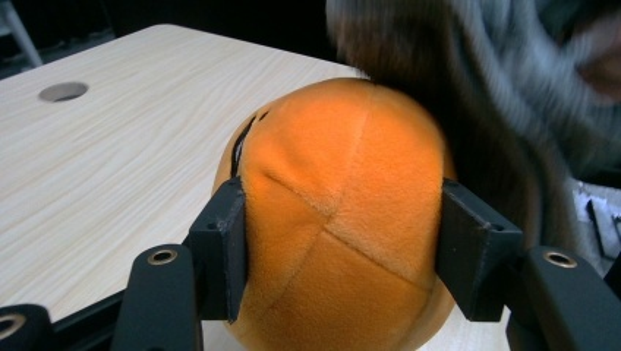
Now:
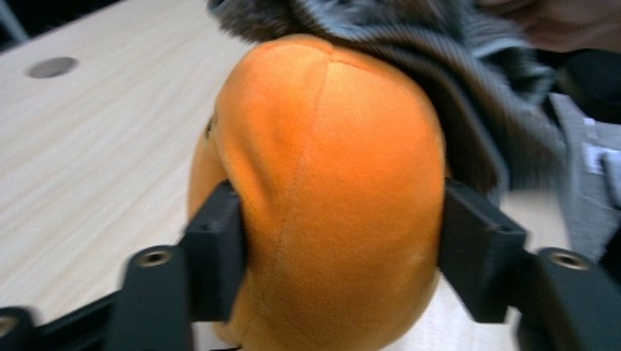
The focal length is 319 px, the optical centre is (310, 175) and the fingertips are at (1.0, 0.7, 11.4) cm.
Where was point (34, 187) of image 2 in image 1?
[35, 211]
